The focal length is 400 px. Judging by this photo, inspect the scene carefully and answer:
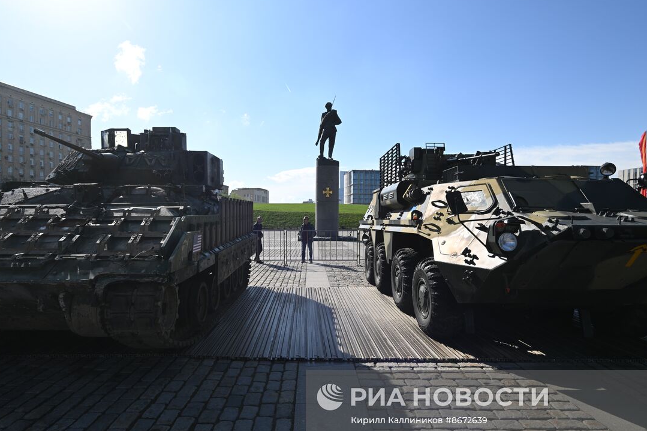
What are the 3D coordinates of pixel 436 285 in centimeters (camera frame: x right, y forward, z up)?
(146, 530, -92)

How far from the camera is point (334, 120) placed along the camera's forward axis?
1997 cm

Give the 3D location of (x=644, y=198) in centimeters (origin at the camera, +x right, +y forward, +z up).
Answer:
(416, 544, 22)

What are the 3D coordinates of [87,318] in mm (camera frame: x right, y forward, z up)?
(-2255, 3731, -980)

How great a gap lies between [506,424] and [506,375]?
109cm

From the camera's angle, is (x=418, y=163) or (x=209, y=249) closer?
(x=209, y=249)

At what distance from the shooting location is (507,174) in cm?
716

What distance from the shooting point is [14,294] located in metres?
3.73

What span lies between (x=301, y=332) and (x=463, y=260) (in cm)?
251

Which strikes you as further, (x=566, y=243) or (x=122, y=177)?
(x=122, y=177)

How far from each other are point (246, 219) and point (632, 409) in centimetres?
788

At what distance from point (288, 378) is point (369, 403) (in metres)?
0.93

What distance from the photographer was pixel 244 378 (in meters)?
4.15

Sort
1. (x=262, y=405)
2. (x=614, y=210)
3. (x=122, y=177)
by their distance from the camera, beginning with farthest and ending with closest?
(x=122, y=177)
(x=614, y=210)
(x=262, y=405)

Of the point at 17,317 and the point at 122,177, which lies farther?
the point at 122,177

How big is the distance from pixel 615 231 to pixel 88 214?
18.8ft

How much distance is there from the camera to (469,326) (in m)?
5.17

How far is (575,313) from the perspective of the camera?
7.13 m

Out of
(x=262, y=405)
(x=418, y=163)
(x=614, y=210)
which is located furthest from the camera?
(x=418, y=163)

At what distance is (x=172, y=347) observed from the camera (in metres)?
4.51

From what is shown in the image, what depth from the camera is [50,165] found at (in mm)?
67824

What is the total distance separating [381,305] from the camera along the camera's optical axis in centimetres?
768

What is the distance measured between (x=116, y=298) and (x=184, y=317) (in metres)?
1.52
